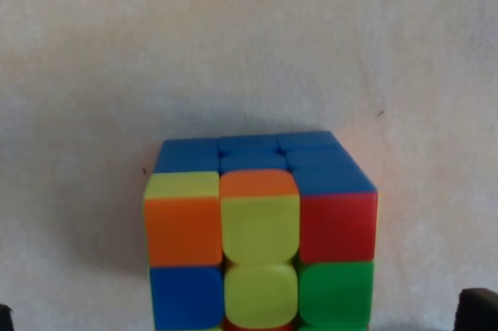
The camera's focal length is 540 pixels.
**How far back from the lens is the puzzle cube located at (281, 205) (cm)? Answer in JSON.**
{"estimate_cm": 12.1}

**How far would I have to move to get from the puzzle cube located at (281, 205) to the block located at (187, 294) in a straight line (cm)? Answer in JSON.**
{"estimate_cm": 3.2}

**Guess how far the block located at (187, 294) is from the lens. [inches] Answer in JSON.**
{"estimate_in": 5.1}

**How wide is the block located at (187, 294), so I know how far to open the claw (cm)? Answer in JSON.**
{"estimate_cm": 1.7}

